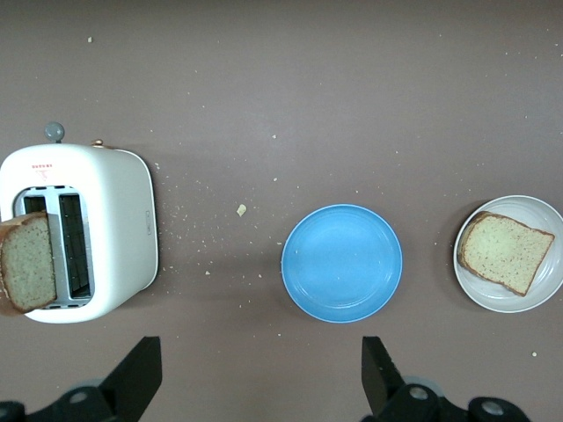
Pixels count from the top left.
Should the camera pan right to bring the toaster to the centre of the shot?
no
If the toaster were dragged vertically to the bottom of the photo, would the bottom-left quarter contain it?
yes
